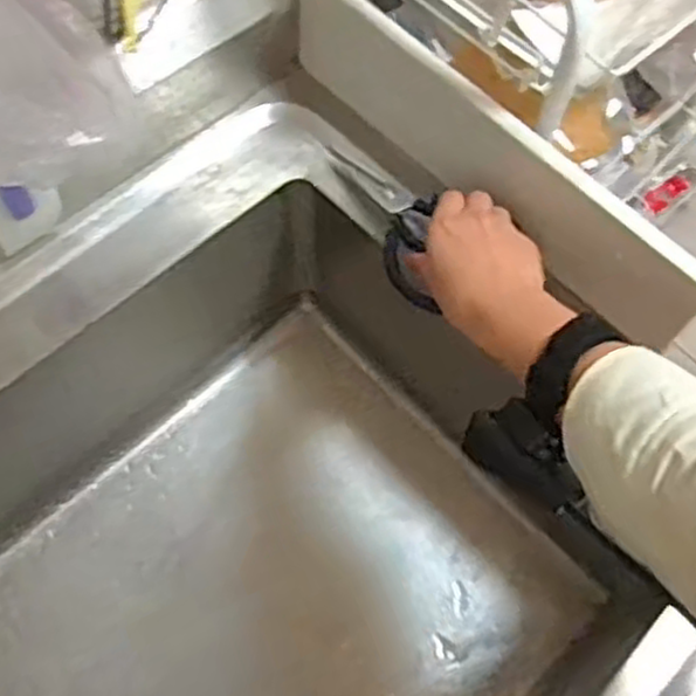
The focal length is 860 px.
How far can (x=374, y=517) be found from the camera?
2.620 feet

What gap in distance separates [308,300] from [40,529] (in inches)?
12.41

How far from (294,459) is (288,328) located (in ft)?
0.42

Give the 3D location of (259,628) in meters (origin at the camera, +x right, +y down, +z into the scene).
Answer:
(-0.074, 0.234, 0.775)

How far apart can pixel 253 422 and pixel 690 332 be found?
0.94m

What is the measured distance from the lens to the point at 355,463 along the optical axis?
2.663ft

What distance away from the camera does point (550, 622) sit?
2.526 feet

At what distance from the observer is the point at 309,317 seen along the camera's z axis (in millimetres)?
865

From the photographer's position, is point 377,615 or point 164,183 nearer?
point 164,183

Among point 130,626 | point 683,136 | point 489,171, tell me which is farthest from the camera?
point 683,136

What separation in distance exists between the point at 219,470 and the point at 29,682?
0.22m

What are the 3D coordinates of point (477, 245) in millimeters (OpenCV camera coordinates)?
(85, -68, 551)

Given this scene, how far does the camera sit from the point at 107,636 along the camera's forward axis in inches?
30.13

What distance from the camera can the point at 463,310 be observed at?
537mm

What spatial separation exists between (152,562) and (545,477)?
0.43 metres

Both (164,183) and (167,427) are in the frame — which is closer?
(164,183)

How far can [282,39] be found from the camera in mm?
688

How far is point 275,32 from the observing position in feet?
2.23

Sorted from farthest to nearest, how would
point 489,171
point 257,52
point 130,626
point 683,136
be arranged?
1. point 683,136
2. point 130,626
3. point 257,52
4. point 489,171

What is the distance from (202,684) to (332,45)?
53.4 cm

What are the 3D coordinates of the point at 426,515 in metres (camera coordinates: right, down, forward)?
(0.072, 0.147, 0.799)

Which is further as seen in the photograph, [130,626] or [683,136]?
[683,136]

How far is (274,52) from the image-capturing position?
0.70 meters
